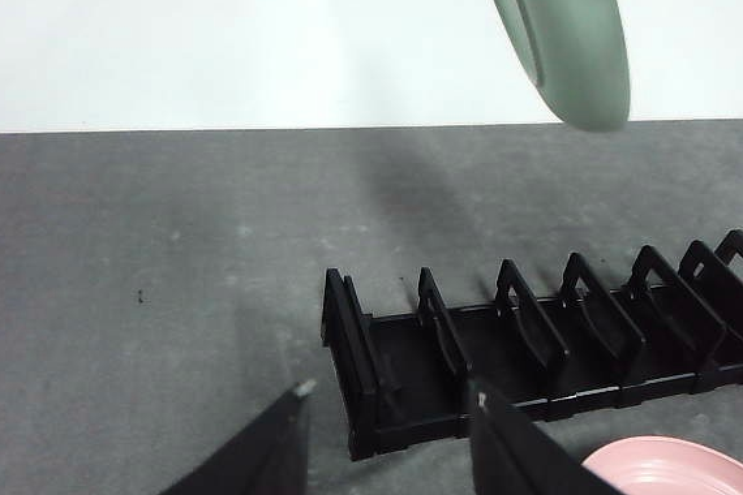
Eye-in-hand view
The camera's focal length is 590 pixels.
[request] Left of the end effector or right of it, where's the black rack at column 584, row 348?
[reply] right
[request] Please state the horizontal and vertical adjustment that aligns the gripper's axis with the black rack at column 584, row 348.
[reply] right: 6.5 in / down: 7.1 in
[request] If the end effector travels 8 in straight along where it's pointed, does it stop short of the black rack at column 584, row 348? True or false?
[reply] true
